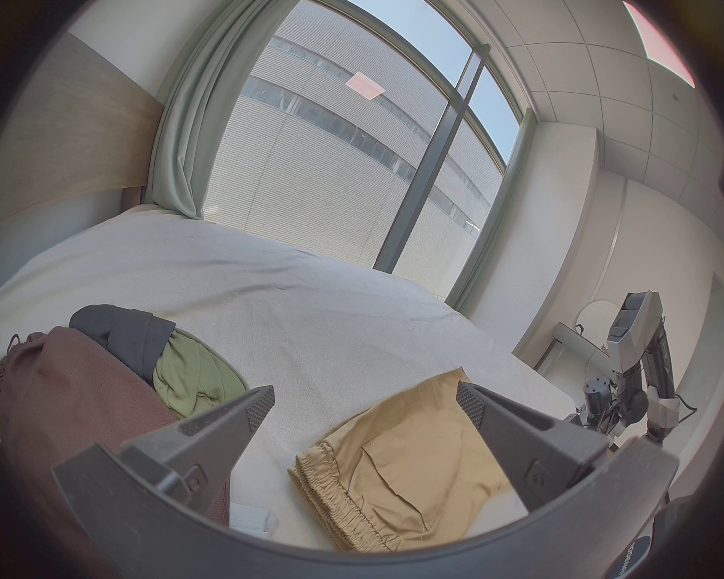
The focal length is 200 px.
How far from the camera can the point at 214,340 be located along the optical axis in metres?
0.26

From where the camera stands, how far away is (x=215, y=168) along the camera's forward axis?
748 mm

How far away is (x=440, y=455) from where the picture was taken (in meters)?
0.21

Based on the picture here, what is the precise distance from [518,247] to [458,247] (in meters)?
0.63

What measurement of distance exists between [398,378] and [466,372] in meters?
0.28

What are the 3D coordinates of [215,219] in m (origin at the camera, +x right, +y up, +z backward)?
(-0.800, 0.383, -0.873)

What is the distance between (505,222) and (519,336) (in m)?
1.17

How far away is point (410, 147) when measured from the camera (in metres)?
1.26

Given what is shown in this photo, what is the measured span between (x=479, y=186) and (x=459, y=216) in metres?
0.45

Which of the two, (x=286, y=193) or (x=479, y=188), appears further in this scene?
(x=479, y=188)

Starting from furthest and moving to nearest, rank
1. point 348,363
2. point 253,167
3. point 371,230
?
point 371,230
point 253,167
point 348,363

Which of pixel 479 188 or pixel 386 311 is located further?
pixel 479 188

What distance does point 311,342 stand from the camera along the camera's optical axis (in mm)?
376

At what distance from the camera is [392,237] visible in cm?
150.1

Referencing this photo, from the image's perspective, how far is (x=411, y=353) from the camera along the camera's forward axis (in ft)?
1.65

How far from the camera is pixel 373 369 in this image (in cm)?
37.9

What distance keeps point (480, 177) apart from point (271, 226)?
6.697ft

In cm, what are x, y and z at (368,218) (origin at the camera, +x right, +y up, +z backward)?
(4.6, 53.0, -140.0)

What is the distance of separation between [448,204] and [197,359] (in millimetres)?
1941

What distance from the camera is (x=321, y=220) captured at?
48.40 inches

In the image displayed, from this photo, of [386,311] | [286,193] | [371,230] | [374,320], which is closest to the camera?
[374,320]

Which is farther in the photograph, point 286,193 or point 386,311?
point 286,193

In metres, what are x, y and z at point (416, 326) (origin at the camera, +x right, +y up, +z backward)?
(0.202, -0.134, -0.709)
